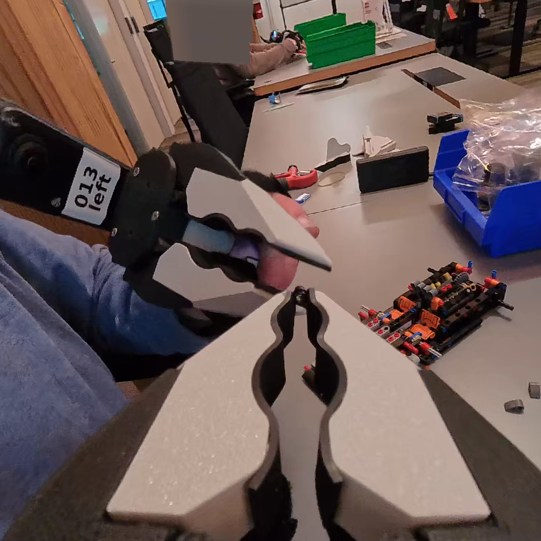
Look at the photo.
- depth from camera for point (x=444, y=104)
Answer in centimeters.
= 112.2
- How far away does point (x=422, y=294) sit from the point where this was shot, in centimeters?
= 41.1
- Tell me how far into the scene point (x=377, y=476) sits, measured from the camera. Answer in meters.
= 0.063
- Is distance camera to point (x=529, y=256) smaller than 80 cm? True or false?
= True
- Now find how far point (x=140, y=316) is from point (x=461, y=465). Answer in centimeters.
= 38.9
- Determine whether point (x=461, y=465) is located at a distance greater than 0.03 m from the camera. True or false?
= True
